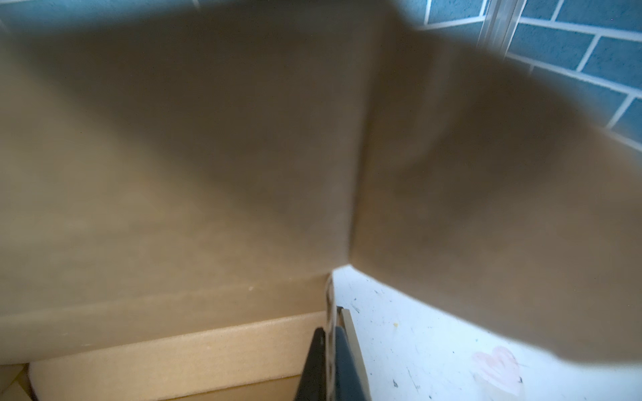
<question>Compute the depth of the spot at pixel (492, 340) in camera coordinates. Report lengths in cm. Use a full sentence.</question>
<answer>The camera is separated from the spot at pixel (492, 340) by 20.8 centimetres.</answer>
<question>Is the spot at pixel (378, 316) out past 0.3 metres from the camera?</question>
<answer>No</answer>
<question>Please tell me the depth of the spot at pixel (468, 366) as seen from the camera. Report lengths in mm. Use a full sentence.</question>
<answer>The range from the camera to the spot at pixel (468, 366) is 197 millimetres.</answer>
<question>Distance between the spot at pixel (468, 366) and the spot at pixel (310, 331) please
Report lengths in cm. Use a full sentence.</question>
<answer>The spot at pixel (310, 331) lies at a distance from the spot at pixel (468, 366) of about 14.4 centimetres.</answer>
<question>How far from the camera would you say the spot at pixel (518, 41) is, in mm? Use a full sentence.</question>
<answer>The distance between the lens and the spot at pixel (518, 41) is 351 millimetres.</answer>
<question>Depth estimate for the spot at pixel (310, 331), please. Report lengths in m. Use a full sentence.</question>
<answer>The spot at pixel (310, 331) has a depth from the camera of 0.232 metres.</answer>
